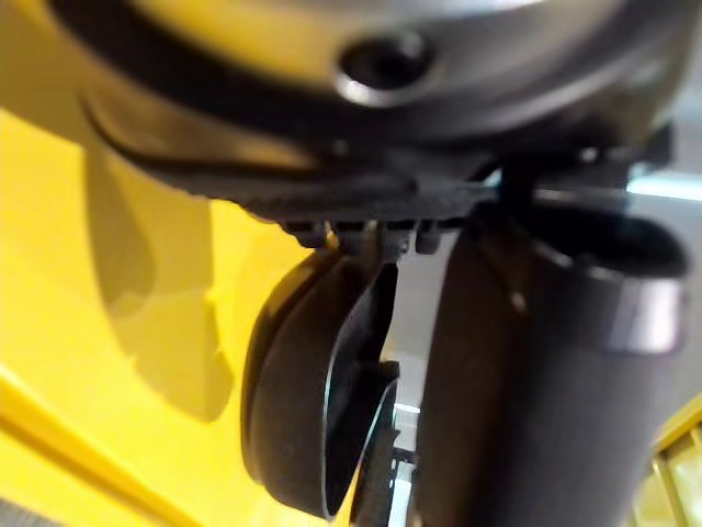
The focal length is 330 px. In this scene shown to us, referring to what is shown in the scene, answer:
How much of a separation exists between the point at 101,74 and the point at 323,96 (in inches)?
1.18

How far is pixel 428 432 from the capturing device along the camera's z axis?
2.96 inches

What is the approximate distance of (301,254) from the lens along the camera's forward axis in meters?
0.180

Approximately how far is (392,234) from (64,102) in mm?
84

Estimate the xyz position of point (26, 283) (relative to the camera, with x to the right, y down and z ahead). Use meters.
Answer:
(-0.072, 0.001, 0.068)

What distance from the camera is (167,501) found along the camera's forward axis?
12.7cm

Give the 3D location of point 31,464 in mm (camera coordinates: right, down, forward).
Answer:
(-80, 44, 76)

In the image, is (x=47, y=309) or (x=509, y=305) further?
(x=47, y=309)

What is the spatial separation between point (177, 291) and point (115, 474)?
0.060 metres

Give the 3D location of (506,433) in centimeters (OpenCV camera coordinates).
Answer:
(2.3, 2.5, 5.4)

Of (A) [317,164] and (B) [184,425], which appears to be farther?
(B) [184,425]

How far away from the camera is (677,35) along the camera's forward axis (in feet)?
0.128

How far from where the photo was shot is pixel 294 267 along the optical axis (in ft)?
0.577

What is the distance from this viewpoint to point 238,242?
13.3cm

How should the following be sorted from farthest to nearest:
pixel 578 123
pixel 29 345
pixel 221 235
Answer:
1. pixel 221 235
2. pixel 29 345
3. pixel 578 123

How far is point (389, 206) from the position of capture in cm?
7.2

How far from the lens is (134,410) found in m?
0.103

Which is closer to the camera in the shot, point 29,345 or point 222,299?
point 29,345

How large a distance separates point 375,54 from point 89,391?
0.346ft

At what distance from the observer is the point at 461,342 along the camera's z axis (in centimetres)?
6.2

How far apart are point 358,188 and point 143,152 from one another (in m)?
0.037

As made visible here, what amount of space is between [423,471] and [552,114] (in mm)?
76

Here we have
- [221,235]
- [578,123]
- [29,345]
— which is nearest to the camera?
[578,123]
